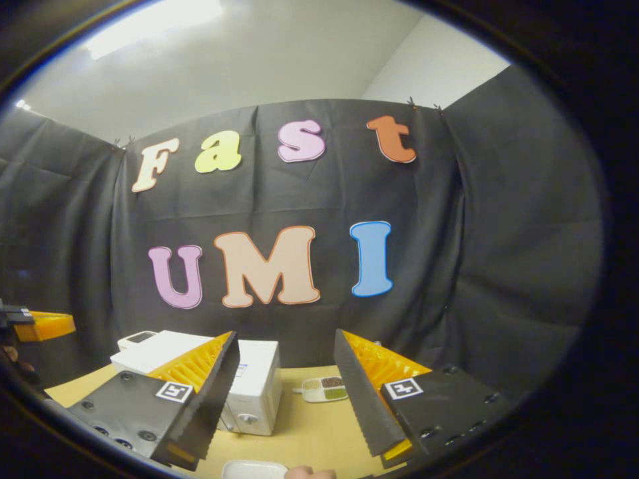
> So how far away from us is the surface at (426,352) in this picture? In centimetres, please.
76.6
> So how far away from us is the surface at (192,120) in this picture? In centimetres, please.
79.3
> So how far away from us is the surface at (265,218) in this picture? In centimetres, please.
74.7
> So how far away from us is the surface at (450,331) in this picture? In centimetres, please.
73.9
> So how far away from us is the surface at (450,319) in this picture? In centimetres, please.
75.2
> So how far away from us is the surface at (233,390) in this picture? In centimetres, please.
29.5
